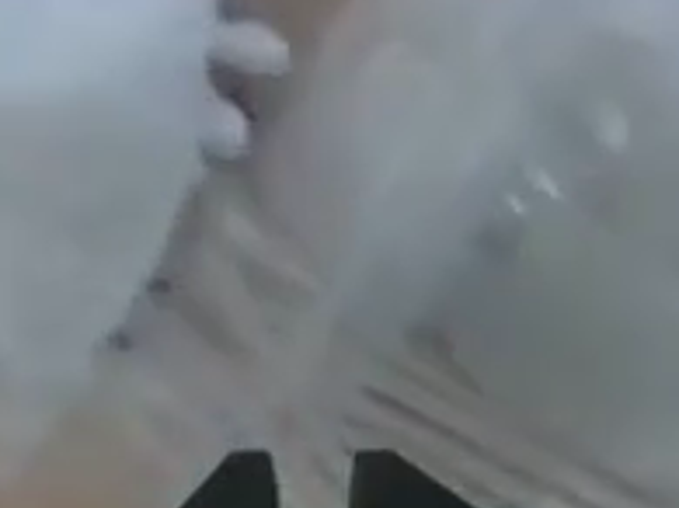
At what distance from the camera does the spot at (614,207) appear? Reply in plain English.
Around 104mm.

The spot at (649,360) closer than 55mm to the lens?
No.

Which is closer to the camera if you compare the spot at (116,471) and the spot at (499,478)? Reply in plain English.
The spot at (499,478) is the nearer one.

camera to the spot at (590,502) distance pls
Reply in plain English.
117mm or so.

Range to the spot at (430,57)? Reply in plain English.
That's 107mm.

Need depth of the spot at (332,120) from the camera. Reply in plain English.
Around 114mm.

